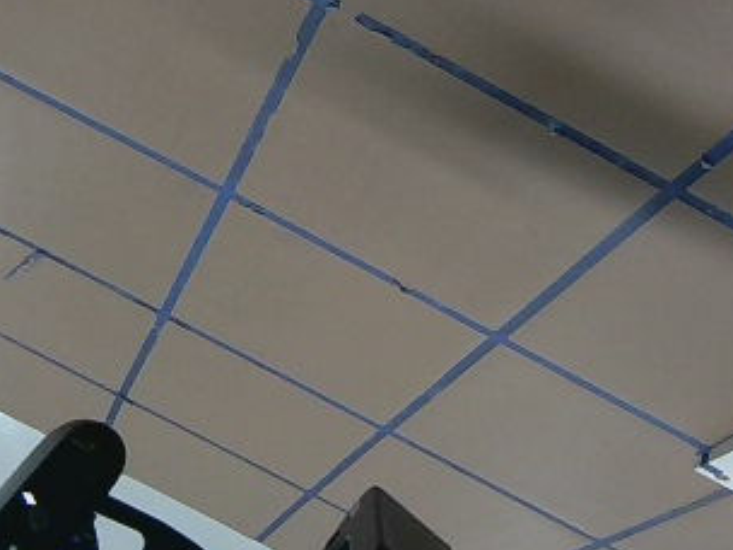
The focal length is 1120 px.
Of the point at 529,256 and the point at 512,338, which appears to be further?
the point at 512,338

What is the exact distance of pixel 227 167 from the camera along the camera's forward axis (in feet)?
2.693

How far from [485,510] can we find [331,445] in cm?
16.8

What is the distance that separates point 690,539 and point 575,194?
0.472 m

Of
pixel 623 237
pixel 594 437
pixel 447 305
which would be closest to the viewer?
pixel 623 237

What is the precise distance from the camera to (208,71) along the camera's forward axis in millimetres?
736

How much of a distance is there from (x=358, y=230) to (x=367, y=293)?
8.3 centimetres

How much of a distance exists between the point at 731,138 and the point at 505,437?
0.452 m

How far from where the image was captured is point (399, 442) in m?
1.101

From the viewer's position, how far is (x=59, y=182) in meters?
0.921

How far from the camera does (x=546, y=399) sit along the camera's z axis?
936mm

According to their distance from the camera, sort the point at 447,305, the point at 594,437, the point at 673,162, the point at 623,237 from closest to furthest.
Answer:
the point at 673,162
the point at 623,237
the point at 447,305
the point at 594,437

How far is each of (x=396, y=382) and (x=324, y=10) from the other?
431 millimetres

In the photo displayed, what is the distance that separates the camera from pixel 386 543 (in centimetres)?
27.8

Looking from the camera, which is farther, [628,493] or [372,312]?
[628,493]

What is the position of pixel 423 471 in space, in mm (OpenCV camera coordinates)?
(56, 194, 1133)

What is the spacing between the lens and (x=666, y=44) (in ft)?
1.938

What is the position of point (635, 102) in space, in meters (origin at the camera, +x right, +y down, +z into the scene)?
(0.152, -0.097, 0.632)

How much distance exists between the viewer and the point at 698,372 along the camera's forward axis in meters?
0.832

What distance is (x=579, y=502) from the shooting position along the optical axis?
1069 mm

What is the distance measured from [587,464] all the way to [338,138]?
1.373ft

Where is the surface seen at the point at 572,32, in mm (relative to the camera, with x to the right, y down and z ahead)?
(112, -132, 604)

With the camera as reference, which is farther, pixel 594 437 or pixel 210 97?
pixel 594 437
